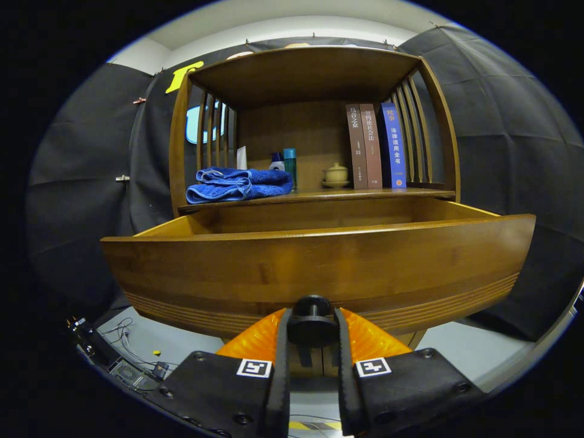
Comparing how far the spot at pixel 292,219 and the spot at pixel 451,213 are from the camera, the farther is the spot at pixel 292,219.
As for the countertop near 347,195 and the folded blue towel near 238,184, the farther away is the folded blue towel.
Taking depth into account, the drawer near 316,267 and the dark round knob near 312,304 are 3.1 centimetres apart.
The picture puts the drawer near 316,267 at a depth of 13.4 centimetres.
The distance between the camera and the dark round knob near 312,304 comes out to 13.0 centimetres.
Relative to the camera, the small teapot near 336,174 sits at a depth of 53.8 centimetres.
Ranking the spot at pixel 261,371 and the spot at pixel 361,119 by depth, the farther comes out as the spot at pixel 361,119.
The spot at pixel 294,236 lies at roughly 13.2 centimetres from the camera.
